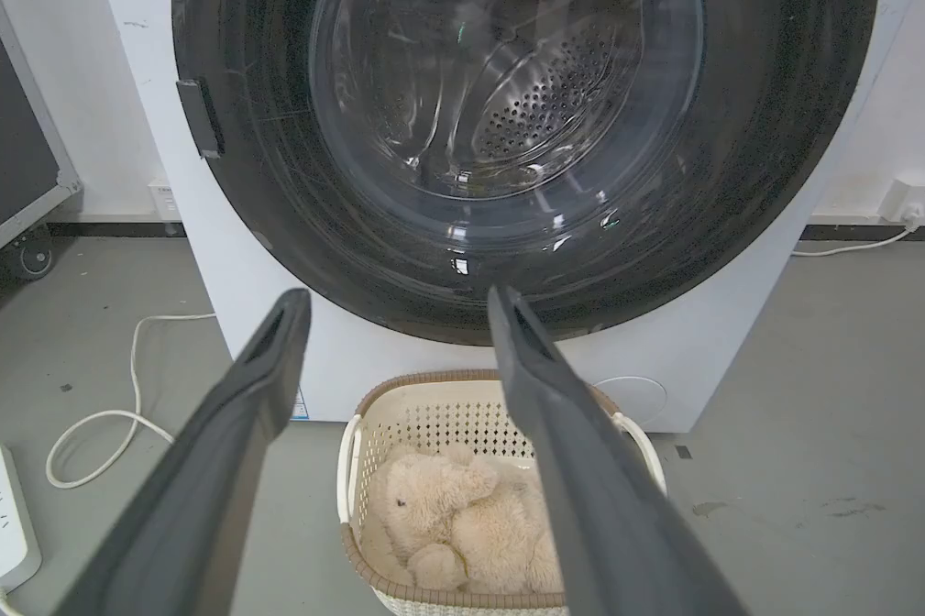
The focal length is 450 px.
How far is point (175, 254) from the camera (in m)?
1.091
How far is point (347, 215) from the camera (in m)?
0.421
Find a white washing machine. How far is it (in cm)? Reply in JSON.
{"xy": [550, 124], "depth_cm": 40.7}
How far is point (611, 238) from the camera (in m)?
0.397
